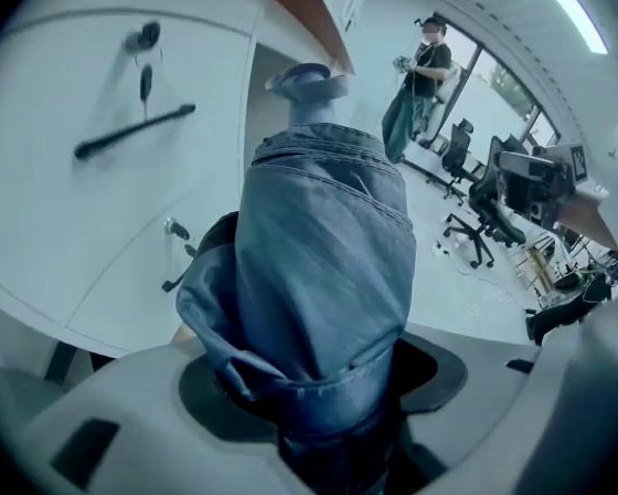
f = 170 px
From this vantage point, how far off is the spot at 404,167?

241.5 cm.

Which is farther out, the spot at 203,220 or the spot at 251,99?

The spot at 251,99.

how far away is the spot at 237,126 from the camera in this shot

19.2 cm.

